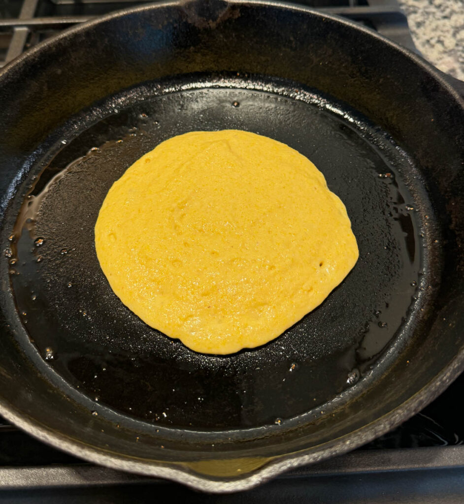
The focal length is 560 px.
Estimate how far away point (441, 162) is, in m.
0.35
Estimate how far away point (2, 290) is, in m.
0.32
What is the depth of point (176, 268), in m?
0.32
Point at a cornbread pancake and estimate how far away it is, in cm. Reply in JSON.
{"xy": [224, 238], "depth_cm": 32.3}
